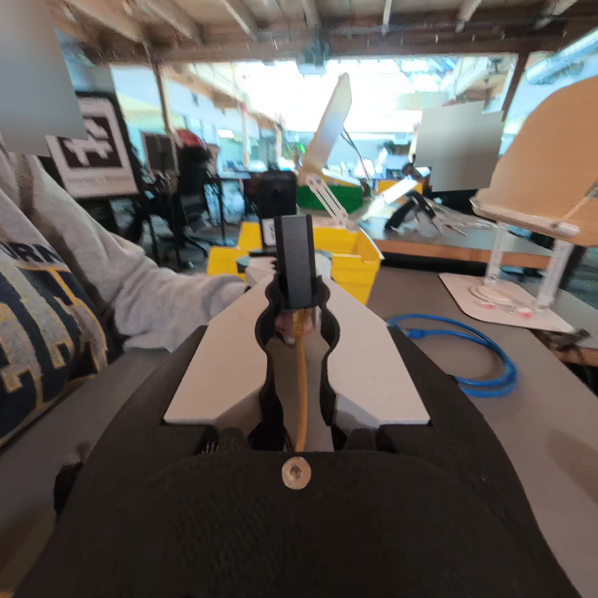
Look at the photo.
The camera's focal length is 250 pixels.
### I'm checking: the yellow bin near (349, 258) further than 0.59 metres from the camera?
No

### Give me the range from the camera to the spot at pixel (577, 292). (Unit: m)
2.22 metres

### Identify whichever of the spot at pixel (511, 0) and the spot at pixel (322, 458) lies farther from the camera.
The spot at pixel (511, 0)

